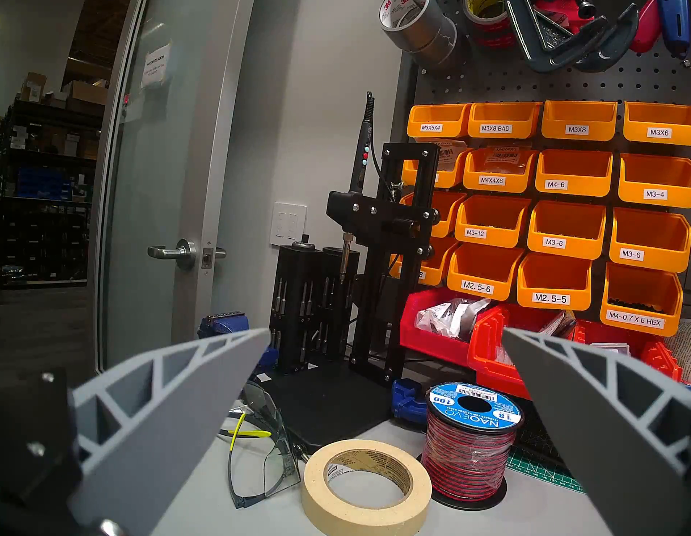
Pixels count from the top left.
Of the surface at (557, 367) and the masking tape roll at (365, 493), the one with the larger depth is the masking tape roll at (365, 493).
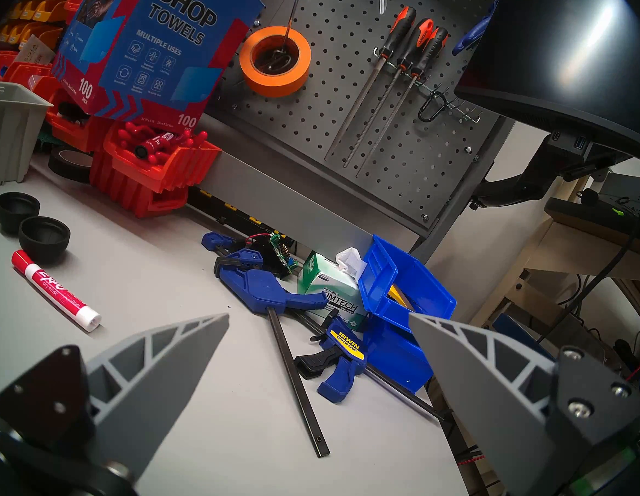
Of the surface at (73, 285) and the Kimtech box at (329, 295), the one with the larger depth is the Kimtech box at (329, 295).
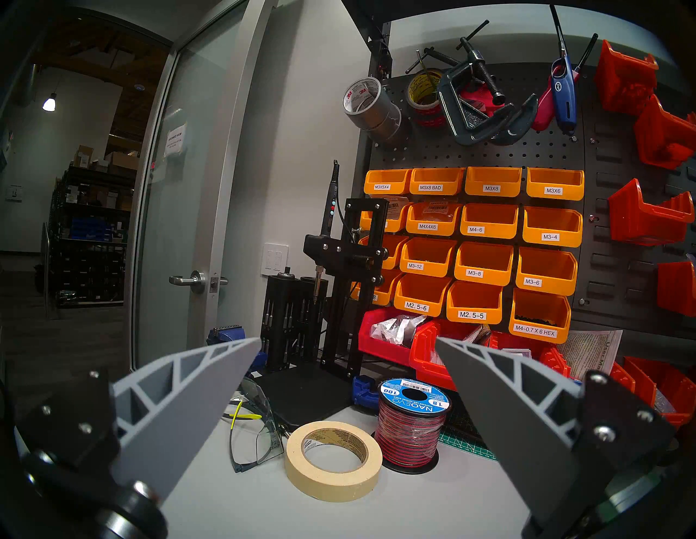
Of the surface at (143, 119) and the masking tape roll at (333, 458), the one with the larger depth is the surface at (143, 119).
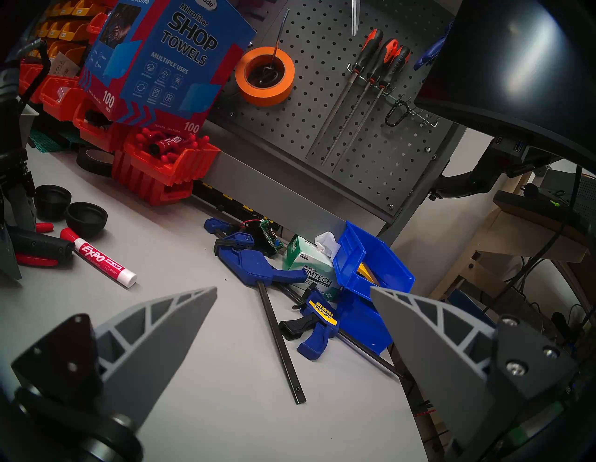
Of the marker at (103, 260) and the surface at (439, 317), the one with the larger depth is the marker at (103, 260).
